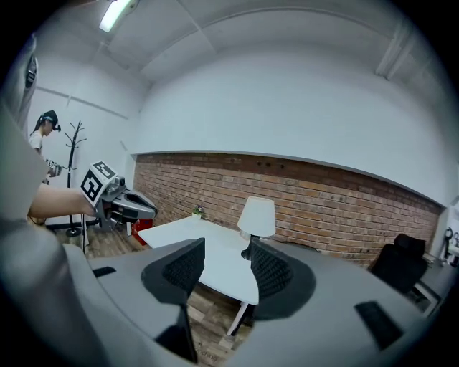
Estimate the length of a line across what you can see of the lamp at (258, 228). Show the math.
Physical span ~ 18.2 cm
Opposite edges: (239, 228), (275, 228)
Span in the image = 275 - 239 = 36 px
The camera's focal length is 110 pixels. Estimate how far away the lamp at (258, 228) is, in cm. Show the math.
Distance = focal length * physical span / span in the image = 110 * 18.2 / 36 = 55.6 cm
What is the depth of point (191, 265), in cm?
8.1
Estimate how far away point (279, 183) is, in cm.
82.5
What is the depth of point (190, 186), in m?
1.158
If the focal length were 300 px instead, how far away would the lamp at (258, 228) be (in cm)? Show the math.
Distance = focal length * physical span / span in the image = 300 * 18.2 / 36 = 151.7 cm
